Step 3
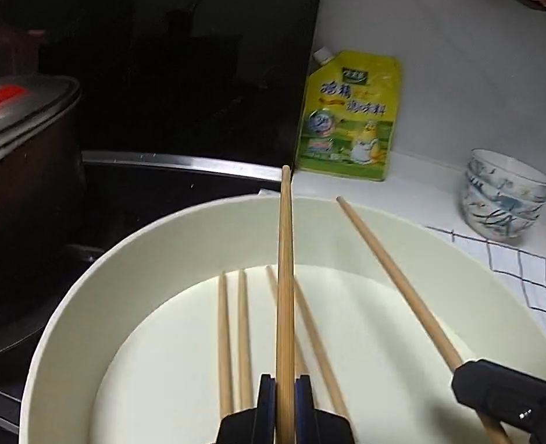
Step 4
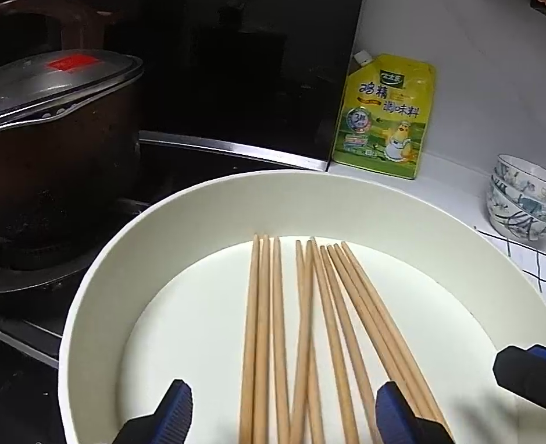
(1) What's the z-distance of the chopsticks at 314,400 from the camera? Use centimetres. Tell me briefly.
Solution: Roughly 17.6 centimeters from the viewpoint.
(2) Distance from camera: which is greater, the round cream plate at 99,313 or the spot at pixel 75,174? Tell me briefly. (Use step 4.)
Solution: Farther: the spot at pixel 75,174
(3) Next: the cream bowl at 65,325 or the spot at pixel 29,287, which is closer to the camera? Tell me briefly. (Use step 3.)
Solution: Closer: the cream bowl at 65,325
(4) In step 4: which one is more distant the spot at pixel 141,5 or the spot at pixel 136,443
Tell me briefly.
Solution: The spot at pixel 141,5 is the farther one.
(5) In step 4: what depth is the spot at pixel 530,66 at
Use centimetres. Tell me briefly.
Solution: Approximately 39.1 centimeters.
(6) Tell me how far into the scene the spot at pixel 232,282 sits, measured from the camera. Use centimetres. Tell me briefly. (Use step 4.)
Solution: Close to 24.9 centimeters.
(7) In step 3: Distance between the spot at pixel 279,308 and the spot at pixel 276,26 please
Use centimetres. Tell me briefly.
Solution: Approximately 33.7 centimeters.
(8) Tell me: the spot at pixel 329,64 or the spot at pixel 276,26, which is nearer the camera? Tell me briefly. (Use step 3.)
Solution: Pretty sure it's the spot at pixel 276,26.
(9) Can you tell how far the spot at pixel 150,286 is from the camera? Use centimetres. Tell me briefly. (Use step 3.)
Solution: That's 21.7 centimeters.
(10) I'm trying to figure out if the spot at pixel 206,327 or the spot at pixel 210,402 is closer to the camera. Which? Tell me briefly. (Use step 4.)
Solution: The spot at pixel 210,402 is closer to the camera.
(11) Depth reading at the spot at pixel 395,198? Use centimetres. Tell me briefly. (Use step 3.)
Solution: Its depth is about 45.6 centimeters.
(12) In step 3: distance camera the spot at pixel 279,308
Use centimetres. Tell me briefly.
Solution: It's 14.6 centimeters away.
